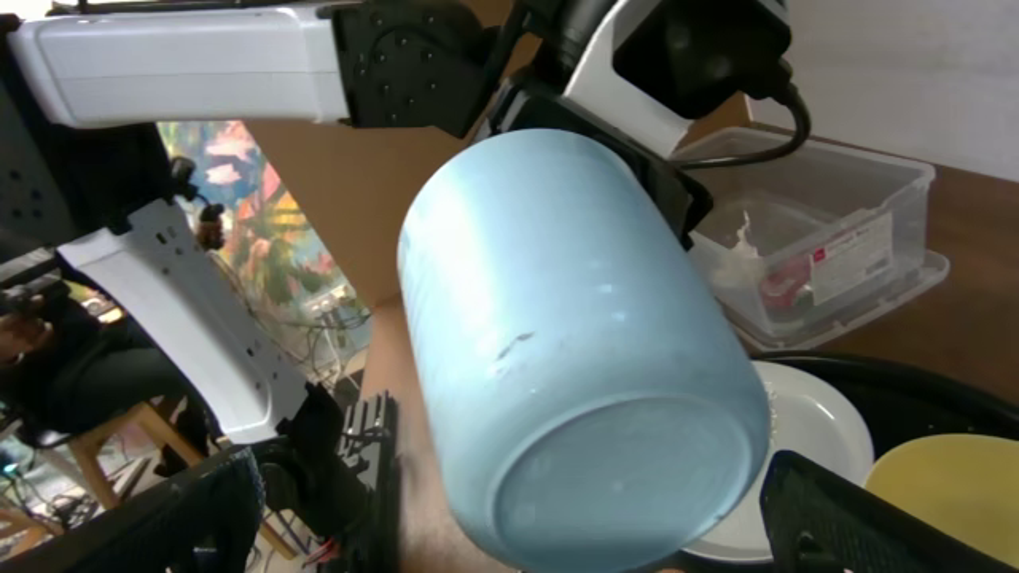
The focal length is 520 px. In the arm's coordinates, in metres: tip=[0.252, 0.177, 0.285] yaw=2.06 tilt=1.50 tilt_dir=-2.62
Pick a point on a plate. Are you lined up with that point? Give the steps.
Plate: pixel (819, 428)
Spot straight below the gripper: (503, 475)
Gap right in the image ≈ 0.139 m
Gap up in the image ≈ 0.230 m
Image right, in the arm's axes = (cos(yaw), sin(yaw)) = (cos(2.06), sin(2.06)) = (-0.470, 0.883)
Image up, in the arm's axes = (-sin(yaw), cos(yaw)) = (-0.883, -0.470)
Move = gap right × image right + gap up × image up = 0.139 × (-0.470, 0.883) + 0.230 × (-0.883, -0.470) = (-0.268, 0.015) m
Target = tip + move = (0.252, 0.177) + (-0.268, 0.015) = (-0.016, 0.192) m
Distance to move = √((-0.268)² + 0.015²) = 0.268 m
Lined up (within 0.02 m)? 0.268 ≥ 0.02, so no
